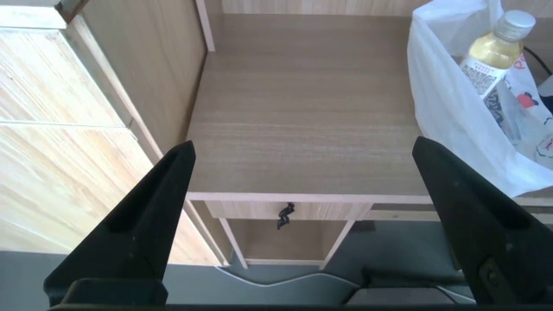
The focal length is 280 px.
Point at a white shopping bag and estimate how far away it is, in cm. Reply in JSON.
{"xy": [458, 121], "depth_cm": 39.8}
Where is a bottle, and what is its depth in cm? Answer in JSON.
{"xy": [492, 56], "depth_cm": 39.5}
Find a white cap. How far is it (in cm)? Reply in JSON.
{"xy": [515, 24], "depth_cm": 36.4}
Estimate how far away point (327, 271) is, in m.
1.06
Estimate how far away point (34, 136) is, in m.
0.37
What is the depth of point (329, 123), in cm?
50.1
